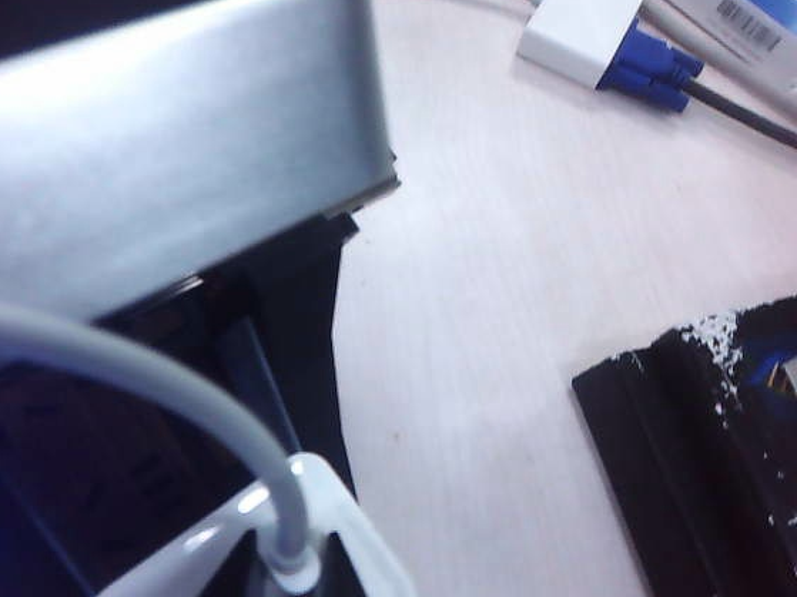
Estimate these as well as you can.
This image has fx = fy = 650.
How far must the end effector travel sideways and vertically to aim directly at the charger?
left: 1.7 cm / down: 0.4 cm
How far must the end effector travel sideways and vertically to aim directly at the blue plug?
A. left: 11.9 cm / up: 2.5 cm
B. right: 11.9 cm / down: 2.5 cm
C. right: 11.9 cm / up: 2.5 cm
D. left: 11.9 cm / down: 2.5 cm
C
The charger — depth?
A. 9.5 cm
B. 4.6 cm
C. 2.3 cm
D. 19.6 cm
A
